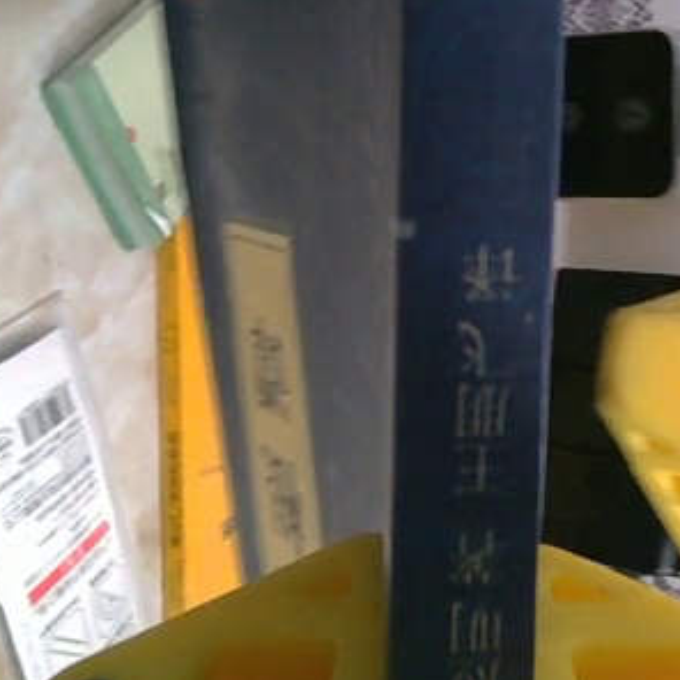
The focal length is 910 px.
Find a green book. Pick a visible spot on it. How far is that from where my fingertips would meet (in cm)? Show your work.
Where the fingertips would meet: pixel (454, 590), depth ≈ 9.4 cm
Green book: pixel (111, 104), depth ≈ 40.7 cm
Forward = object depth - fingertip depth = 40.7 - 9.4 = 31.3 cm
Right of the fingertips ≈ -15.2 cm
Down from the fingertips ≈ -10.5 cm
Straight-line distance = √(forward² + right² + down²) = √(31.3² + (-15.2)² + (-10.5)²) = 36.3 cm
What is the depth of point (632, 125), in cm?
22.5
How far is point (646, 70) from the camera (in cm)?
22.2
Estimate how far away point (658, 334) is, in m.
0.14
